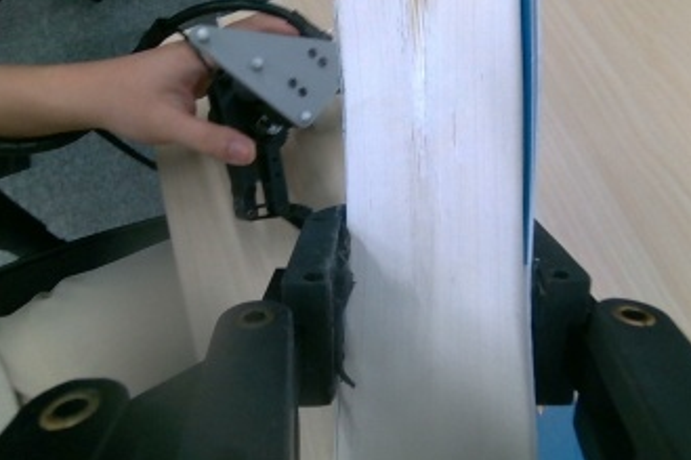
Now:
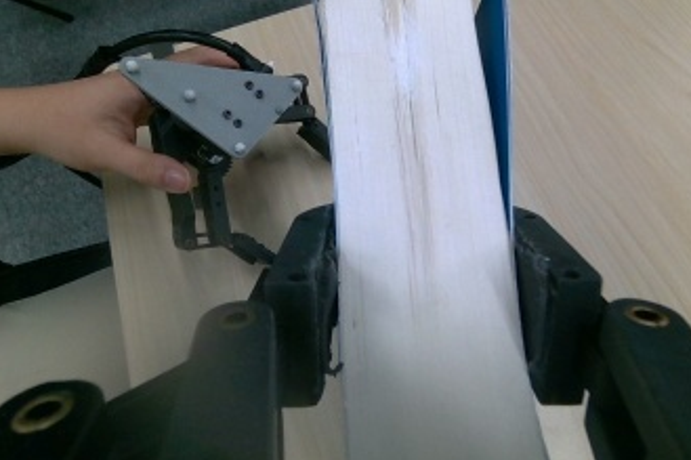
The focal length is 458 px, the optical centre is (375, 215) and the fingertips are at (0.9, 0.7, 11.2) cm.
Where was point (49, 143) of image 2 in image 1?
[115, 118]
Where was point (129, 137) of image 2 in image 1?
[190, 109]
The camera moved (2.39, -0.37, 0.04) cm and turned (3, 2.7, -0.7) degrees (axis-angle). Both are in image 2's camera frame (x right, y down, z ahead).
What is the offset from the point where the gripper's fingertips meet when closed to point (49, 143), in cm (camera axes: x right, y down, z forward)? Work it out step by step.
Same point in image 1: (115, 118)
Lens distortion: small
Without the rotation = (115, 118) rotated by (-3, -2.7, 0.7) degrees = (90, 137)
Parallax in x = 90 - 49 = 41 px
Pixels from centre = 90 - 375 = -285 px
Depth = (focal length * move right - pixels from centre * move ahead) / parallax = (458 * 2.39 - (-285) * 0.04) / 41 = (1094.62 - (-11.4)) / 41 = 1106.02 / 41 = 27.0 cm
Right of the camera ~ -19.4 cm
Down from the camera ~ -4.3 cm
From the fingertips = (right, down, depth) - fingertips = (-19.4, -4.3, 27.0) - (0.9, 0.7, 11.2) = (-20.3, -5.0, 15.8) cm
Between the fingers? no
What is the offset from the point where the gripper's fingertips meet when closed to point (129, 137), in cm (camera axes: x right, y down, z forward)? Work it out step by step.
Same point in image 1: (190, 109)
Lens distortion: small
Without the rotation = (190, 109) rotated by (-3, -2.7, 0.7) degrees = (168, 130)
Parallax in x = 168 - 129 = 39 px
Pixels from centre = 168 - 375 = -207 px
Depth = (focal length * move right - pixels from centre * move ahead) / parallax = (458 * 2.39 - (-207) * 0.04) / 39 = (1094.62 - (-8.28)) / 39 = 1102.9 / 39 = 28.3 cm
Right of the camera ~ -15.4 cm
Down from the camera ~ -4.8 cm
From the fingertips = (right, down, depth) - fingertips = (-15.4, -4.8, 28.3) - (0.9, 0.7, 11.2) = (-16.3, -5.5, 17.1) cm
Between the fingers? no
